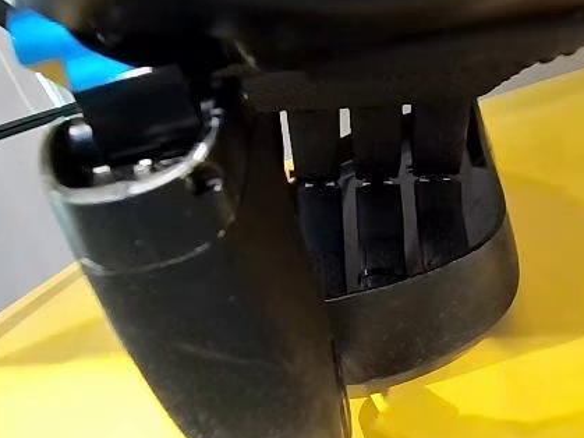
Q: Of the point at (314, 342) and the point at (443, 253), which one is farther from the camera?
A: The farther one is the point at (443, 253).
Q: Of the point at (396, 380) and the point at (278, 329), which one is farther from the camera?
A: The farther one is the point at (396, 380).
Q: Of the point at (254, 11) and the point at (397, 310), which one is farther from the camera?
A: The farther one is the point at (397, 310).
